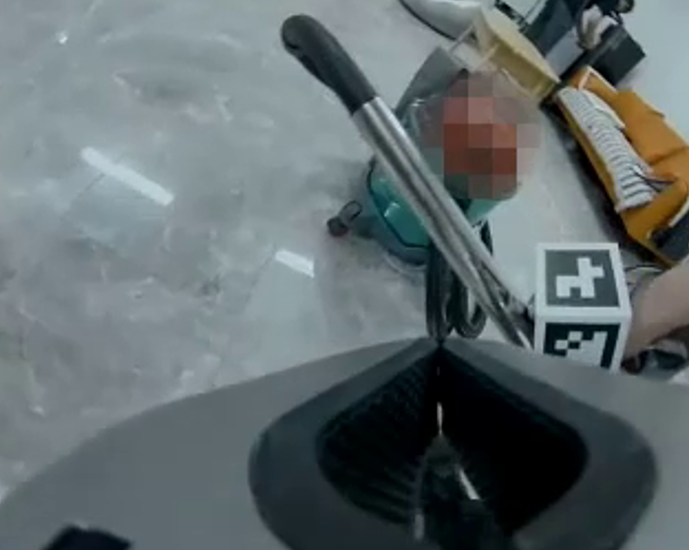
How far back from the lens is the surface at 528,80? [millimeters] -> It's about 1232 millimeters away.
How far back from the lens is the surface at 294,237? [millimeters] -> It's about 785 millimeters away.
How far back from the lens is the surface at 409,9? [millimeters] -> It's about 2124 millimeters away.
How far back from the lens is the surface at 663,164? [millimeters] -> It's about 1411 millimeters away.
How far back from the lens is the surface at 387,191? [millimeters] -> It's about 759 millimeters away.
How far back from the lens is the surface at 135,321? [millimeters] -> It's about 581 millimeters away.
